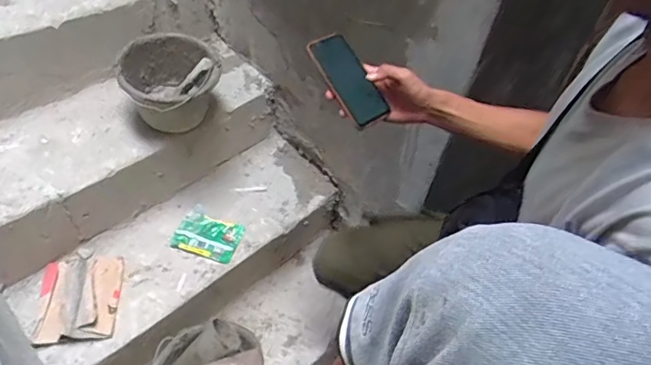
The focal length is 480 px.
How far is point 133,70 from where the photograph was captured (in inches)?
46.58

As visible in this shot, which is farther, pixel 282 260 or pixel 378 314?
pixel 282 260

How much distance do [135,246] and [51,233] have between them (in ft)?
0.618

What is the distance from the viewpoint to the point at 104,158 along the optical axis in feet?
3.741

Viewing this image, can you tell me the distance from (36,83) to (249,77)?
52.8cm

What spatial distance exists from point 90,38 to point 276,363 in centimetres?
94.5

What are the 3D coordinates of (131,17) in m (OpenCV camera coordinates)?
(-0.495, -0.422, 1.233)

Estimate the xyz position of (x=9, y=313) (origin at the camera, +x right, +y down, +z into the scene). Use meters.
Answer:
(-0.693, 0.287, 1.059)

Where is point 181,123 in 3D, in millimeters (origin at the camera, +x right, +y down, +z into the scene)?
(-380, -157, 1277)

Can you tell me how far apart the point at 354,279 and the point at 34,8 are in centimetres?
96.8

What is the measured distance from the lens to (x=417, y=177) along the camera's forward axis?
1108 mm

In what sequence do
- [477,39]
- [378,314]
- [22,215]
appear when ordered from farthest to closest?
1. [22,215]
2. [477,39]
3. [378,314]

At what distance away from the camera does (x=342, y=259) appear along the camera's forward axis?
101.4 cm

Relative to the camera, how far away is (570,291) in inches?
7.96

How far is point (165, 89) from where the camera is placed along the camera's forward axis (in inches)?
49.19

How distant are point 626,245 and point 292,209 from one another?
0.985 meters

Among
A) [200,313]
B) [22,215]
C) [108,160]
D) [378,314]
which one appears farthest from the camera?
[200,313]

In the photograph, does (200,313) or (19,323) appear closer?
(19,323)

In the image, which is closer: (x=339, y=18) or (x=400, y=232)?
(x=400, y=232)

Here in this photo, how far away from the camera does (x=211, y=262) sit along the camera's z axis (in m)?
1.202

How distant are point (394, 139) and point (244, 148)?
0.498 metres

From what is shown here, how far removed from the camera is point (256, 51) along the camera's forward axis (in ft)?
4.389

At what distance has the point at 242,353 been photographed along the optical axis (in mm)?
1112
